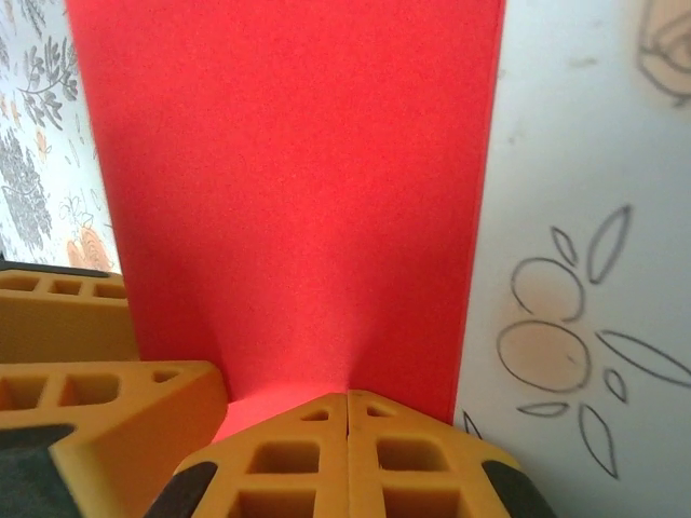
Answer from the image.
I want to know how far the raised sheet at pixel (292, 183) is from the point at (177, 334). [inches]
~2.1 in
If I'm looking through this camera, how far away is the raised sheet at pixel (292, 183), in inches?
~3.2 in
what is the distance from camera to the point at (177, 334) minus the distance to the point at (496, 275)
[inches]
~1.8 in
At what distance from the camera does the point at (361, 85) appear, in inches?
~2.6 in
